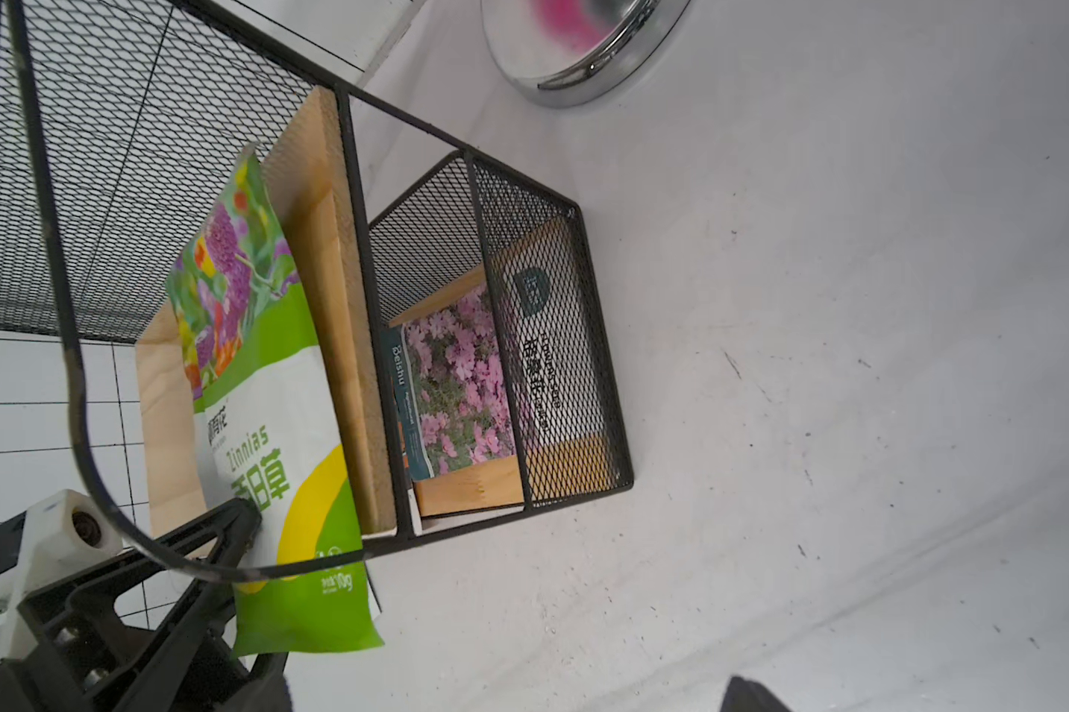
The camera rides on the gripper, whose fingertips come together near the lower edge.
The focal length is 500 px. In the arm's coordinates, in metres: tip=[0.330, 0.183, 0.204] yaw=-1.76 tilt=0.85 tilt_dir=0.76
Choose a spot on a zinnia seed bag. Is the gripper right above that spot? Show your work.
Zinnia seed bag: pixel (266, 428)
Going straight down, the gripper lands at: (784, 540)
Error right in the picture ≈ -0.131 m
Error up in the picture ≈ 0.047 m
Picture right, in the arm's axes = (cos(yaw), sin(yaw)) = (cos(-1.76), sin(-1.76)) = (-0.188, -0.982)
Picture up, in the arm's axes = (-sin(yaw), cos(yaw)) = (0.982, -0.188)
Move = error right × picture right + error up × picture up = -0.131 × (-0.188, -0.982) + 0.047 × (0.982, -0.188) = (0.071, 0.120) m
Goal = tip + move = (0.330, 0.183) + (0.071, 0.120) = (0.401, 0.303) m
Length of the move = √(0.071² + 0.120²) = 0.139 m
Lined up (within 0.02 m)? 0.139 ≥ 0.02, so no
